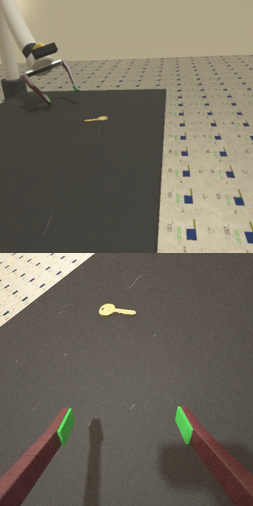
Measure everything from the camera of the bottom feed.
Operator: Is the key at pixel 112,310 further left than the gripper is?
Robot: yes
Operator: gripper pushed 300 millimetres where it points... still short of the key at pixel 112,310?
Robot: no
